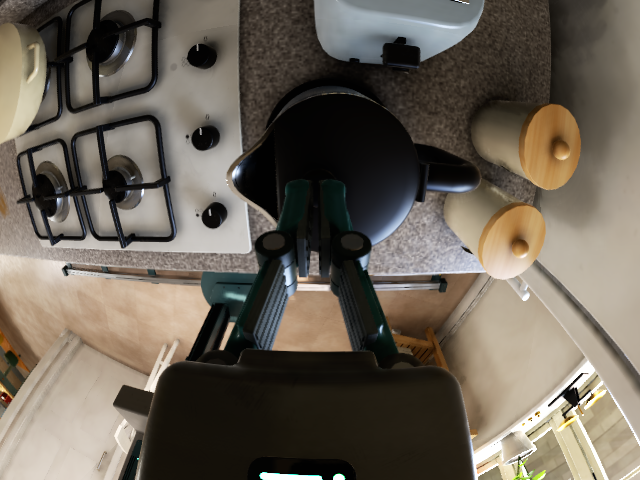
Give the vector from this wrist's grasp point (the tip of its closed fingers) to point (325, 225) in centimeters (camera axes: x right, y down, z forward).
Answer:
(0.4, 0.6, -2.5)

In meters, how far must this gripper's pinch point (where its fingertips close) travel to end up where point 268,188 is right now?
0.13

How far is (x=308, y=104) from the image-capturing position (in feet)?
0.54

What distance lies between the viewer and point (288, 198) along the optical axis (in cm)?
12.6

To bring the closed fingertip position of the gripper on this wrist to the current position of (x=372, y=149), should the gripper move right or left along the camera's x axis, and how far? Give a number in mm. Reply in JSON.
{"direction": "right", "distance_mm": 36}

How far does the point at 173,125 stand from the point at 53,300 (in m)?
2.86

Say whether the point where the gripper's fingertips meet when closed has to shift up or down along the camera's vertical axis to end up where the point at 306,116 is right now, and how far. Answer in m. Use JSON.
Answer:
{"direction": "up", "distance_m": 0.067}

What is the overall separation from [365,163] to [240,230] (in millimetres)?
308

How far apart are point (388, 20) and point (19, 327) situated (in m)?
4.83

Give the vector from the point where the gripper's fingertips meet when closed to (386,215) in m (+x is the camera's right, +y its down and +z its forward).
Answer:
(0.050, -0.006, 0.060)

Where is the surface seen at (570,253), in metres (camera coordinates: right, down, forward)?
(0.431, 0.023, 0.349)

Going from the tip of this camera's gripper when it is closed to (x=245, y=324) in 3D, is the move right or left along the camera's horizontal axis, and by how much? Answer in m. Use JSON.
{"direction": "left", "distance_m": 0.019}

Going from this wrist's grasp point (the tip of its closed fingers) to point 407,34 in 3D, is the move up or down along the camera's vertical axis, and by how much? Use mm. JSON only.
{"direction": "up", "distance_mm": 163}

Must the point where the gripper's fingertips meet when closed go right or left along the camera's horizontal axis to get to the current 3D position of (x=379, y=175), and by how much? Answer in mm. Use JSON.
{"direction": "right", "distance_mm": 42}

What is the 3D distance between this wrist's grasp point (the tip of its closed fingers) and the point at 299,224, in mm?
26

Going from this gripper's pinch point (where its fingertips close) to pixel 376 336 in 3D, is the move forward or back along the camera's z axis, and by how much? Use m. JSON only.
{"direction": "back", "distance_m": 0.059}

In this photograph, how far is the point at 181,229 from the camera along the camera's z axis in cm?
44.0

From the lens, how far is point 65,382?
159.6 cm

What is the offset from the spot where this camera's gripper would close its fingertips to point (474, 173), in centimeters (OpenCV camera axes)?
(12.8, -4.2, 6.5)

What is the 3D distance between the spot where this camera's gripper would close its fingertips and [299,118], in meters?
0.07
